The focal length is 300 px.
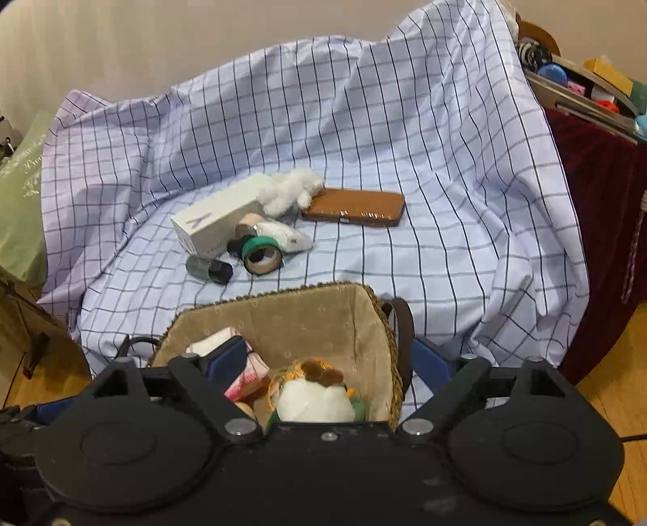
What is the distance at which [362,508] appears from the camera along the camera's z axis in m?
0.036

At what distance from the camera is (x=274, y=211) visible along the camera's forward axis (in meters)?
0.436

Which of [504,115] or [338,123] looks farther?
[338,123]

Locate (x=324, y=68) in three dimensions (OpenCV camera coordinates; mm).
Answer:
(-16, -402, 526)

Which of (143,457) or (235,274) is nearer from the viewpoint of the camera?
(143,457)

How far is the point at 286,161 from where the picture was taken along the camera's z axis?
639 mm

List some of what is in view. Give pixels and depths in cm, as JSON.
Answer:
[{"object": "basket", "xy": [283, 312], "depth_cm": 33.3}]

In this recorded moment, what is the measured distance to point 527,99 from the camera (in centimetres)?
30.5

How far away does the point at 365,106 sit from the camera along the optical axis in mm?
542

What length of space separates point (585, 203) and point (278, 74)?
59.3cm

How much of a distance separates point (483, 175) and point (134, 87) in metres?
0.785

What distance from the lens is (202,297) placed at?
0.357m

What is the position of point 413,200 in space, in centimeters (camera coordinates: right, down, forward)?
(13.3, -10.6, 47.8)

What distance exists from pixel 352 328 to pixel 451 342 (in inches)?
4.70

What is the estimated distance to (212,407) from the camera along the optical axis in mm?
61

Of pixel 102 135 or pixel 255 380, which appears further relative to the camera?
pixel 102 135

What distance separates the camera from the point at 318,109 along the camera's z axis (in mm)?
574

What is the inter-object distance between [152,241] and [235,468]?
552mm
